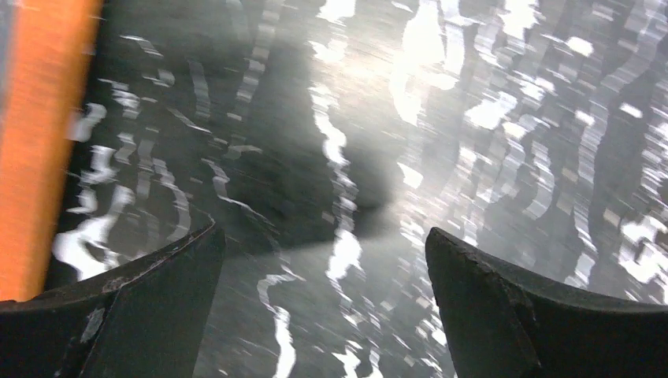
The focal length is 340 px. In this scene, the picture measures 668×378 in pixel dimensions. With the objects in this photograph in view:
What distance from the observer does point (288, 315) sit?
186mm

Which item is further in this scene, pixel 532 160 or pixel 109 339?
pixel 532 160

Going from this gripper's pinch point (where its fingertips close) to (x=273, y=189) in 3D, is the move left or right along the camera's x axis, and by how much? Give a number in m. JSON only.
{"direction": "left", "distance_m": 0.024}

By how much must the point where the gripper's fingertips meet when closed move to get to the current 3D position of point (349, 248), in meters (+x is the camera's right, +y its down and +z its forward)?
(0.014, 0.012, 0.029)

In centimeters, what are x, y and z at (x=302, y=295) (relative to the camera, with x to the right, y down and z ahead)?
(-1.4, 5.6, 18.4)

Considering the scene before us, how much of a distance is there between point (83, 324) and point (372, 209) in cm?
13.1

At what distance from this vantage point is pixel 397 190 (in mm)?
173

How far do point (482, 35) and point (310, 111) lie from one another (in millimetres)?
87

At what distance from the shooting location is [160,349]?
0.094 meters

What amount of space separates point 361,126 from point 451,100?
45 millimetres

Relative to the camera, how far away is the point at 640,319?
47 mm

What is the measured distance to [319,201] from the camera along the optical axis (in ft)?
0.556

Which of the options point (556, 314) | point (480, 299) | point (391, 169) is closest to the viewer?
point (556, 314)

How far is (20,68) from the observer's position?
0.381 ft

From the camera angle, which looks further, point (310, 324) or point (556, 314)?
point (310, 324)

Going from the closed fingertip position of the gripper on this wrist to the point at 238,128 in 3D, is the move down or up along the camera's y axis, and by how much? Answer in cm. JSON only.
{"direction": "up", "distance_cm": 4.7}

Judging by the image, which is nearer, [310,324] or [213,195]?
[213,195]

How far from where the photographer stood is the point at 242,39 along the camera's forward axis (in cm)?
14.4

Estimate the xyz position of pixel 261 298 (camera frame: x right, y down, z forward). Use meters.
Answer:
(-0.035, 0.057, 0.181)

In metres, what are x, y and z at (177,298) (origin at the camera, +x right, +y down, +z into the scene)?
(-0.046, 0.033, 0.104)

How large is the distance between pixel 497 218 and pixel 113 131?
0.195 metres

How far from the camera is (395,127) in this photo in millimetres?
163

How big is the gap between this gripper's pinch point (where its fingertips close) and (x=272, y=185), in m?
0.035

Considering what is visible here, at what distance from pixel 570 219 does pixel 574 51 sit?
0.090 m

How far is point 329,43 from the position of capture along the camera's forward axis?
149 mm

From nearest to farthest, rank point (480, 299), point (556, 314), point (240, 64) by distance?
1. point (556, 314)
2. point (480, 299)
3. point (240, 64)

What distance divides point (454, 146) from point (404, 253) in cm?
6.1
